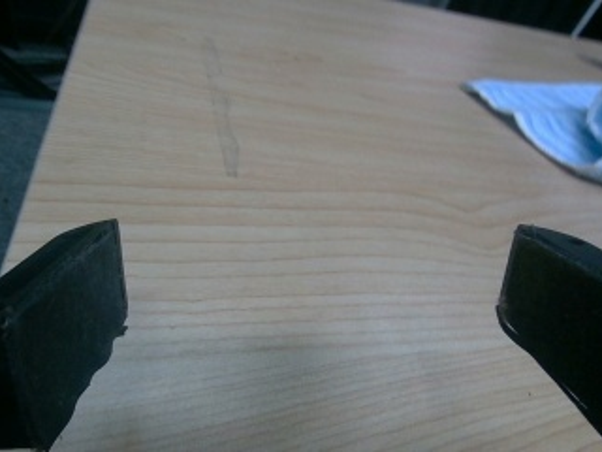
Guess how far the towel at (591,129) is from the lens. A rough figure will do.
Roughly 30 cm
If you measured from the camera, would point (333,251) or point (416,194) be closer?
Point (333,251)
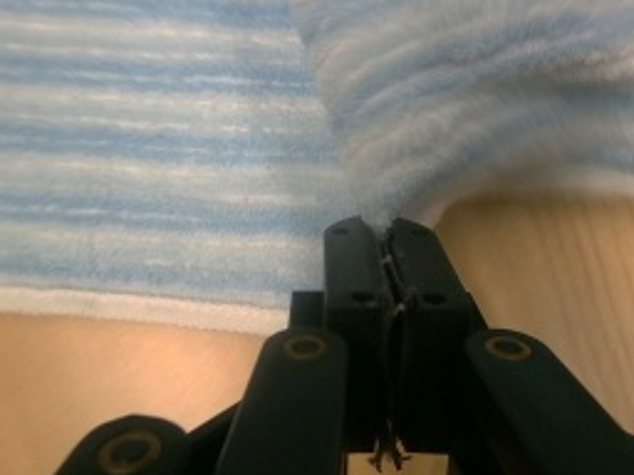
Guess how far point (191,8) is from the lens. A rough figure will do.
Roughly 14 cm
If you measured from the camera, would point (461,426) or point (523,189) be closer?
Point (461,426)
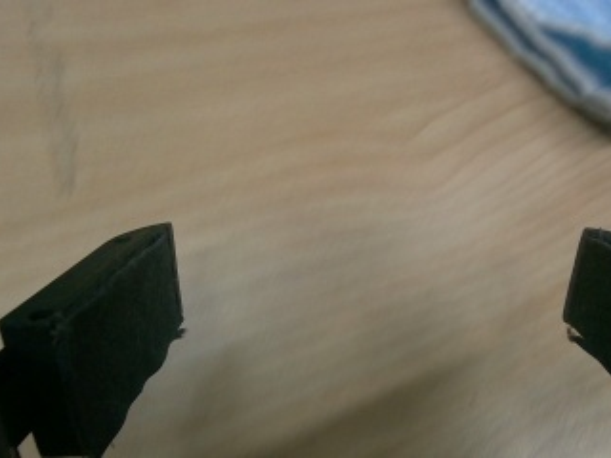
Guess how far point (556,92) is from the lens. A rough figure will do.
Roughly 18 cm
If you measured from the camera, would point (359,317) or point (358,21) be closer?
Point (359,317)
